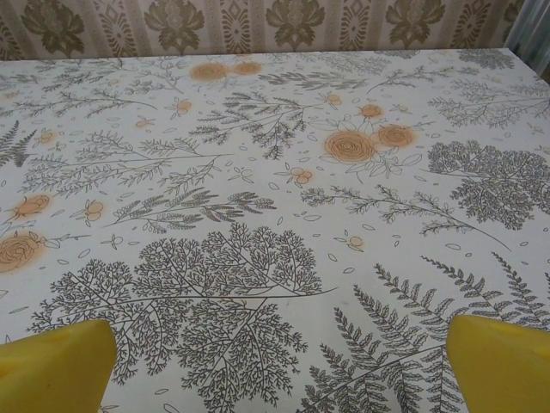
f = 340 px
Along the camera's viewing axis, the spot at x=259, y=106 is 30.9 cm out.
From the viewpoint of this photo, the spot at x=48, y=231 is 21.5 cm away.
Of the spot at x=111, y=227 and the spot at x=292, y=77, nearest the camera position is the spot at x=111, y=227.
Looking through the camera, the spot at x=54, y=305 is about 18.2 cm away.
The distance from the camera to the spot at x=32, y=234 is 21.4 cm.
